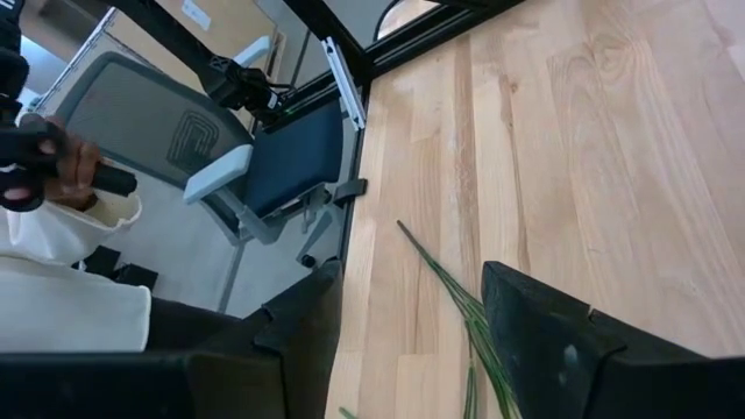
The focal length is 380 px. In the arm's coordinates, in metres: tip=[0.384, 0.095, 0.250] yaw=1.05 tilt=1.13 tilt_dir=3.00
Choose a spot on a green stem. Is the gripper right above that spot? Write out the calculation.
Green stem: pixel (448, 285)
Where the gripper would land: (603, 403)
Error right in the picture ≈ -0.107 m
Error up in the picture ≈ 0.120 m
Picture right, in the arm's axes = (cos(yaw), sin(yaw)) = (cos(1.05), sin(1.05)) = (0.498, 0.867)
Picture up, in the arm's axes = (-sin(yaw), cos(yaw)) = (-0.867, 0.498)
Move = error right * picture right + error up * picture up = -0.107 * (0.498, 0.867) + 0.120 * (-0.867, 0.498) = (-0.157, -0.033) m
Goal = tip + move = (0.384, 0.095) + (-0.157, -0.033) = (0.227, 0.062) m
Distance to move = sqrt((-0.157)^2 + (-0.033)^2) = 0.160 m
Lined up (within 0.02 m)? 0.160 >= 0.02, so no
